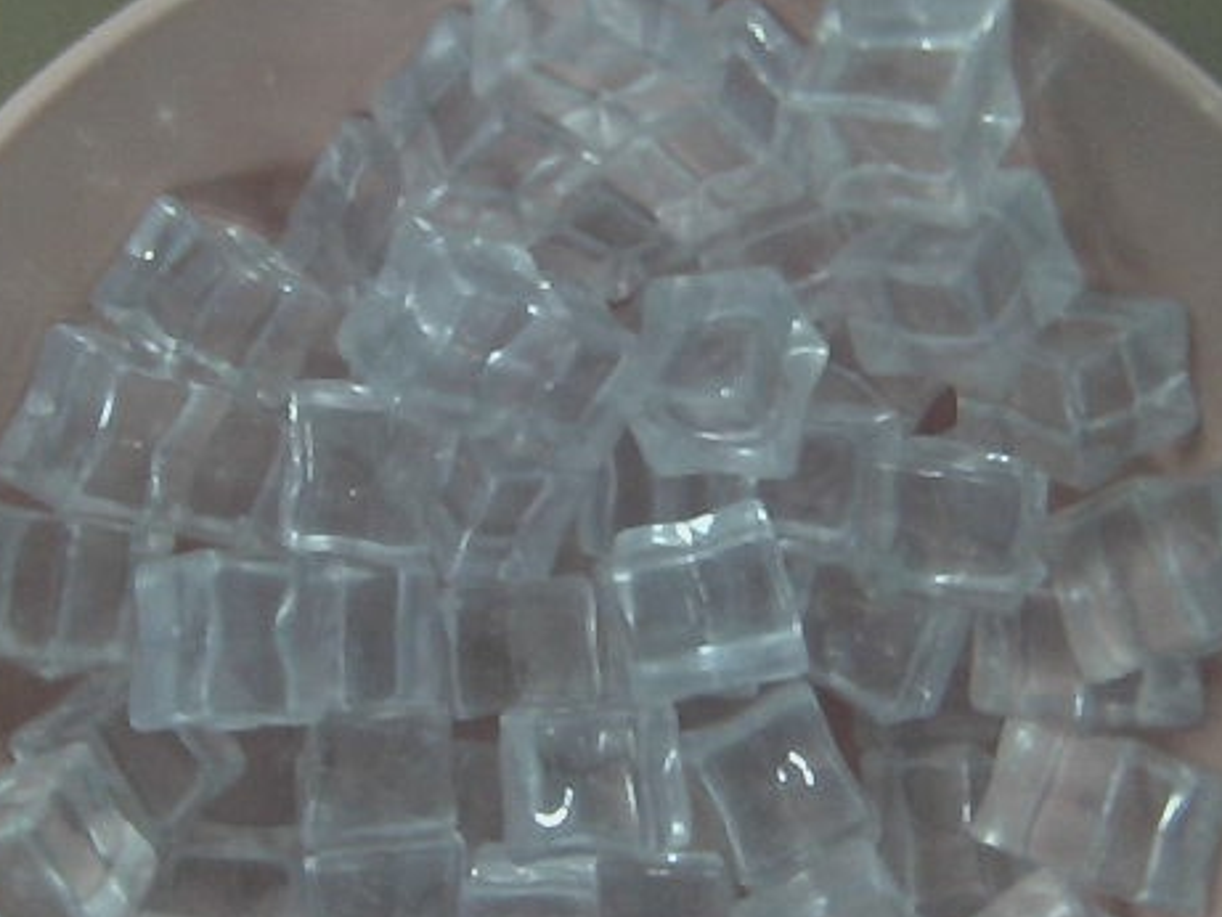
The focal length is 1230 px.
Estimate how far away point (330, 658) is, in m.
0.193
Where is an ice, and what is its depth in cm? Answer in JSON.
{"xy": [1051, 809], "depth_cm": 19.4}
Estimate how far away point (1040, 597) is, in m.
0.198
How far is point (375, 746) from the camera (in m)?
0.192
